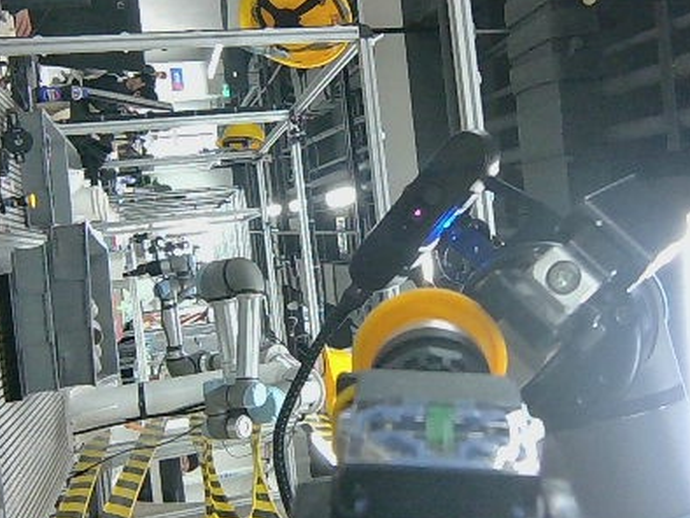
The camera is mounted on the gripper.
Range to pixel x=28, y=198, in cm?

Approximately 224.4 cm

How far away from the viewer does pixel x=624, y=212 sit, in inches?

Approximately 11.4 in

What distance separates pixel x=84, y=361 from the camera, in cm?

Approximately 193.5 cm

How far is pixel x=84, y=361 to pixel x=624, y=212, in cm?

Approximately 181.1 cm

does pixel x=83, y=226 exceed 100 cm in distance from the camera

Yes

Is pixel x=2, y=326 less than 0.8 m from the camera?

No

